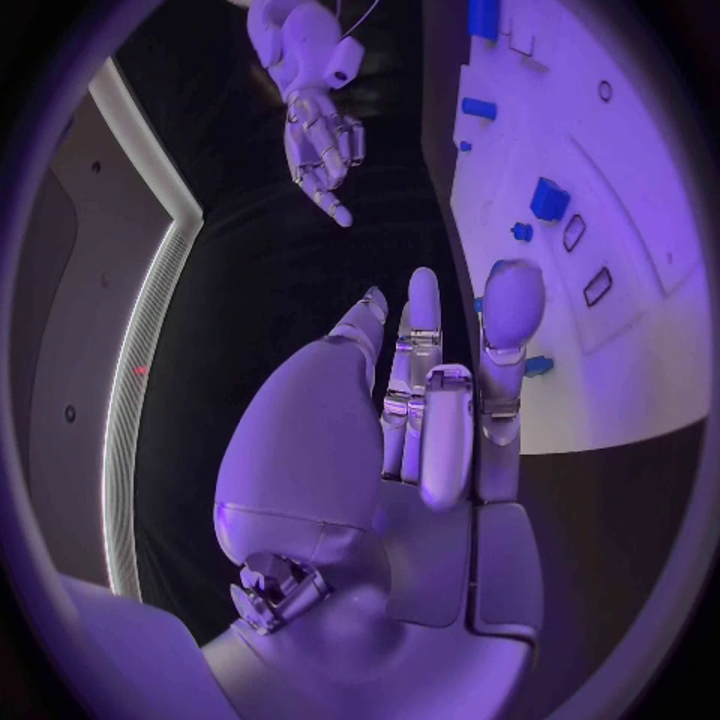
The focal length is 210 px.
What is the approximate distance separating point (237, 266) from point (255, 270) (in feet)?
0.490

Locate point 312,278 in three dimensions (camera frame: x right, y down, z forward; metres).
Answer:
(-0.254, -0.335, 0.971)

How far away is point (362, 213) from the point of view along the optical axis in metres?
0.986

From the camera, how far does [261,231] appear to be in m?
1.042

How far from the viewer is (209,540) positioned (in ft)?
2.289

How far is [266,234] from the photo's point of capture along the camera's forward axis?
103.5 centimetres

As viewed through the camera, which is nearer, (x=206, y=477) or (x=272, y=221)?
(x=206, y=477)

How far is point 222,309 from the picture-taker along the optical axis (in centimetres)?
97.9

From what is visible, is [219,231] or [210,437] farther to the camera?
[219,231]

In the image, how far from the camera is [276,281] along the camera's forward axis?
982 millimetres

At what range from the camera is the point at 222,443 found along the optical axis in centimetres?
82.8

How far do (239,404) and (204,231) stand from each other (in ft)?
3.667

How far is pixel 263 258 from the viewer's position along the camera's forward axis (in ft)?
3.320

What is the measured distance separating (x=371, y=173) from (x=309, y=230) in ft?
1.459

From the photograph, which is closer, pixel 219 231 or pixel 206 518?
pixel 206 518

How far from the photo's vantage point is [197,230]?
1.109m

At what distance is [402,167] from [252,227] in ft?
3.076

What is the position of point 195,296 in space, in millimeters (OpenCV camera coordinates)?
(-1069, -336, 1016)

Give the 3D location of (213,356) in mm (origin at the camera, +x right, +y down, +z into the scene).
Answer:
(-807, -25, 928)

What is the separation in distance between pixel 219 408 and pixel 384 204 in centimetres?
119.3

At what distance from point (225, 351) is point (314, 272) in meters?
0.573
